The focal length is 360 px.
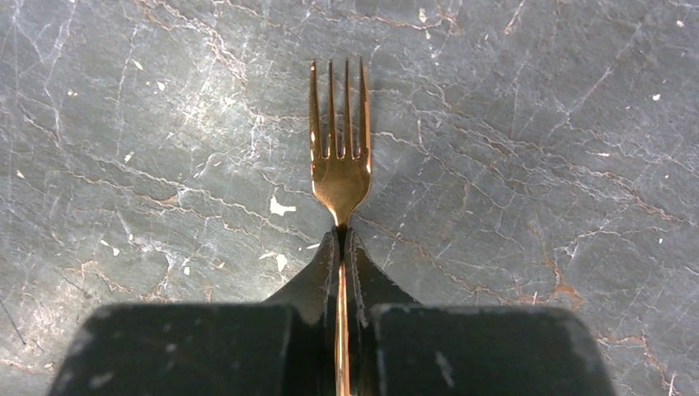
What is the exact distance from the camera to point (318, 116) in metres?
0.136

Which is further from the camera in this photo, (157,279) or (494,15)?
(157,279)

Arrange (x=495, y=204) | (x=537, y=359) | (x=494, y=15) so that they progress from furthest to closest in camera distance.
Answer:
(x=495, y=204) > (x=494, y=15) > (x=537, y=359)

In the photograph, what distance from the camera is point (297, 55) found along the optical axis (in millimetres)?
132

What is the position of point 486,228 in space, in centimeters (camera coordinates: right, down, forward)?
(6.0, 1.3, 15.3)

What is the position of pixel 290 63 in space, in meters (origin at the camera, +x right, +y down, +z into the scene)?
(-0.021, -0.051, 0.133)

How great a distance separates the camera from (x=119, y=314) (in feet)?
0.111

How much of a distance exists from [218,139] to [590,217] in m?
0.159

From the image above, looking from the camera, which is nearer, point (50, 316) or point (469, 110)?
point (469, 110)

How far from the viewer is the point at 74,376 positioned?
31mm

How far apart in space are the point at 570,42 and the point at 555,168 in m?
0.048

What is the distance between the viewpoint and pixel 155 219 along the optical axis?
15.0 centimetres

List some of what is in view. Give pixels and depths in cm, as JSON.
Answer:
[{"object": "copper-gold fork", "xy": [340, 165], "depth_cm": 13.8}]

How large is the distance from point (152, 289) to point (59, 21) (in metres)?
0.111

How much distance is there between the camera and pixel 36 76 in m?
0.133

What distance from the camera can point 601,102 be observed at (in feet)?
0.453

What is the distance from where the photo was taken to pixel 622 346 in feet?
0.562

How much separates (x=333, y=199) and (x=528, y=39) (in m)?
0.094
